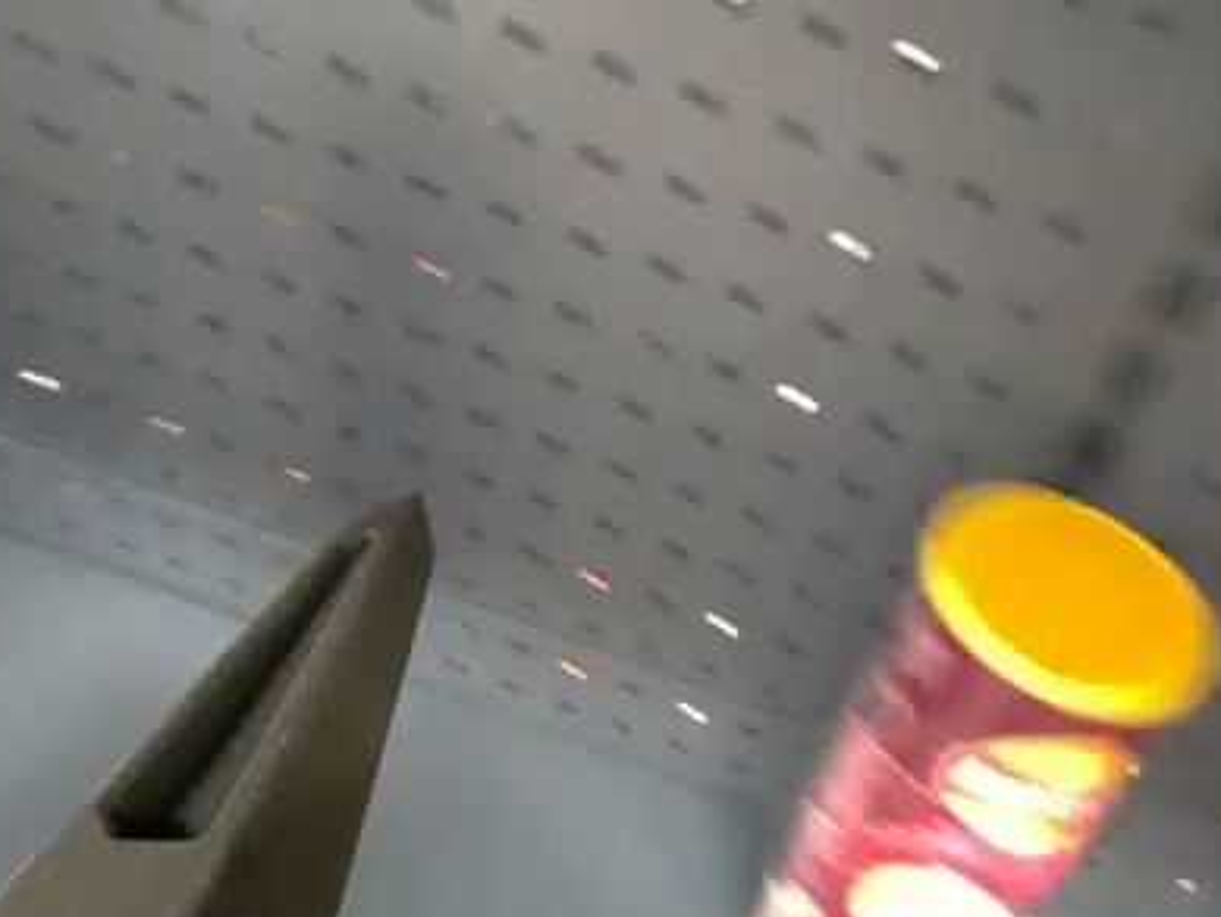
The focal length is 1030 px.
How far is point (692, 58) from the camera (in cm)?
27.2
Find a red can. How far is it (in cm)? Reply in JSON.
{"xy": [1053, 654], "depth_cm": 25.2}
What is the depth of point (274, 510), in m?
0.407
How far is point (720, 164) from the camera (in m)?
0.287
